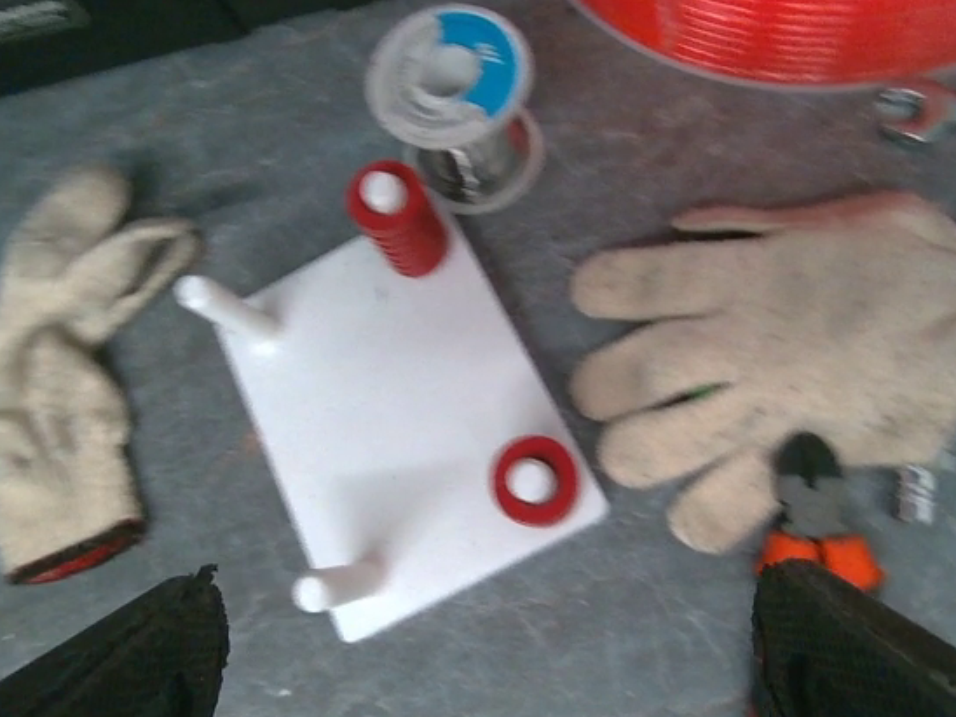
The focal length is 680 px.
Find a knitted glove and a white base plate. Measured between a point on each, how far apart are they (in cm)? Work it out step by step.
Knitted glove: pixel (37, 412), depth ≈ 30.8 cm
White base plate: pixel (396, 382), depth ≈ 29.3 cm
Gap in the image plane ≈ 16.7 cm
Depth gap = 30.8 - 29.3 = 1.5 cm
Distance = sqrt(gap in the image plane^2 + depth gap^2) = sqrt(16.7^2 + 1.5^2) = 16.8 cm
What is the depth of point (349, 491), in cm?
28.7
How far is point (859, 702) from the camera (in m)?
0.069
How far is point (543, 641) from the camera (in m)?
0.272
